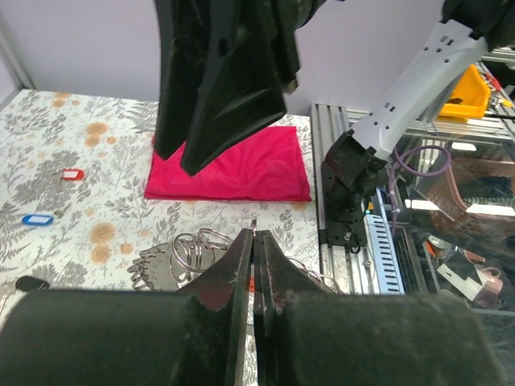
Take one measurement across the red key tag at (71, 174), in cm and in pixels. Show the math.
Real span ~ 4.0 cm
Endpoints: (62, 174), (83, 174)
Span in the image = 83 - 62 = 21 px
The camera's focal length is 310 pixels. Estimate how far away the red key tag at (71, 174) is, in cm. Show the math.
Depth = focal length * real span / span in the image = 310 * 4.0 / 21 = 59.0 cm
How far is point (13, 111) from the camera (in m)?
0.700
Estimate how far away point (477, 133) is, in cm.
78.8
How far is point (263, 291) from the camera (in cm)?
7.8
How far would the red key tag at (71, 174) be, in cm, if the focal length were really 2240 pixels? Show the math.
Depth = focal length * real span / span in the image = 2240 * 4.0 / 21 = 426.7 cm
